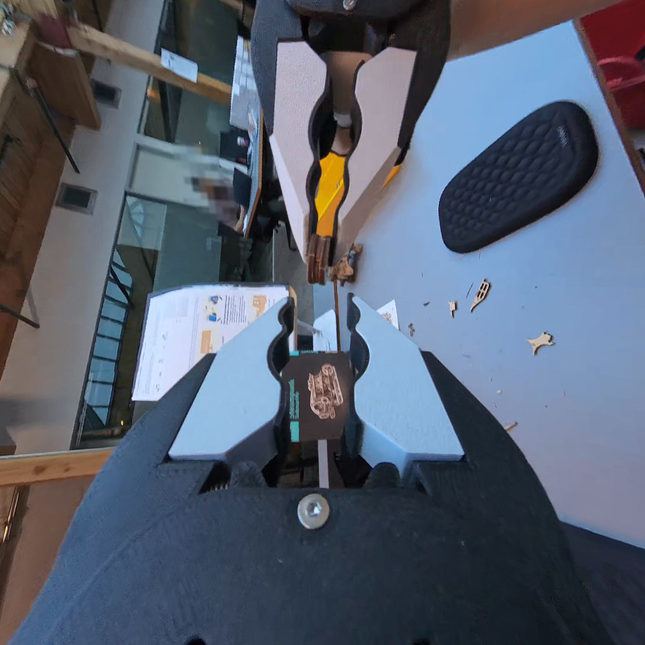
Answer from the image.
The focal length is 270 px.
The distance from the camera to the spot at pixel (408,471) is 6.3 cm.
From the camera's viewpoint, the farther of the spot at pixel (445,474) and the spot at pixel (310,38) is the spot at pixel (310,38).
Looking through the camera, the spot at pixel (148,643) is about 3.7 cm away.
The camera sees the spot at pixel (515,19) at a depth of 18.1 cm.
